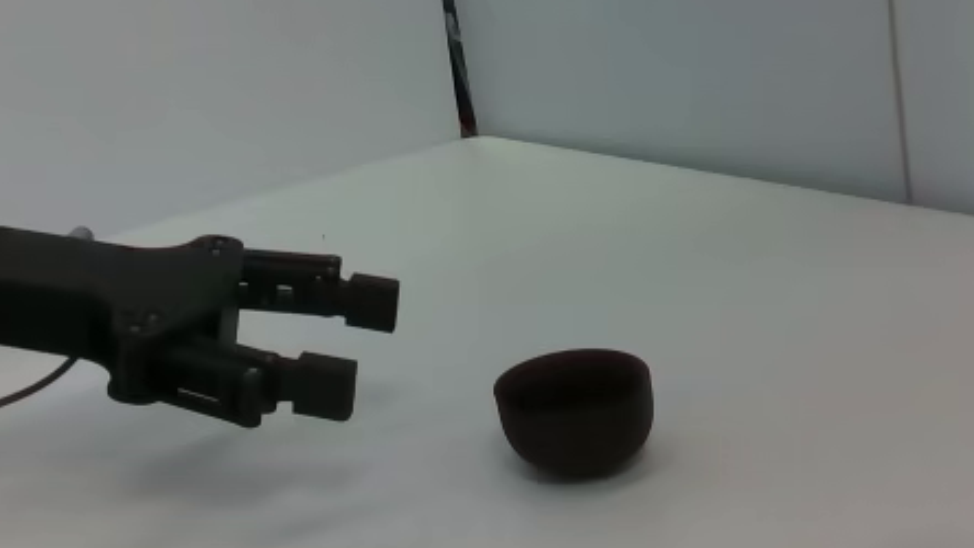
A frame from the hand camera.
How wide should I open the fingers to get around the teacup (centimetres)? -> Around 4.9 cm
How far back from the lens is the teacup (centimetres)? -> Around 41.4 cm
